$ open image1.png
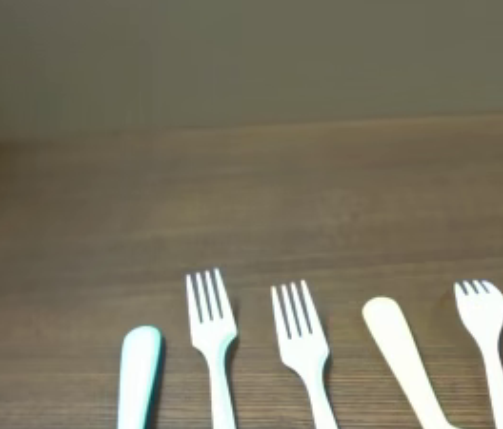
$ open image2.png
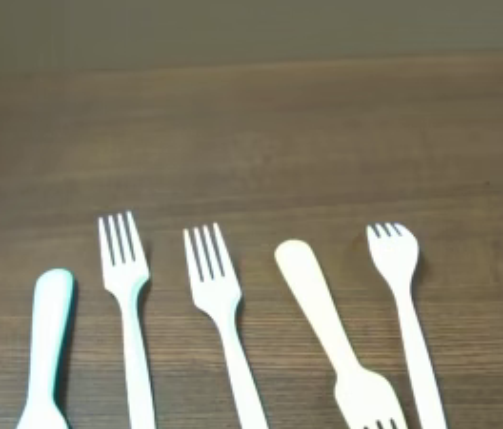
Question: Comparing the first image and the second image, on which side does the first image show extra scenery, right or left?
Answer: Left

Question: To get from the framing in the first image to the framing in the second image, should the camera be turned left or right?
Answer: Right

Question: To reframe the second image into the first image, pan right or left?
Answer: Left

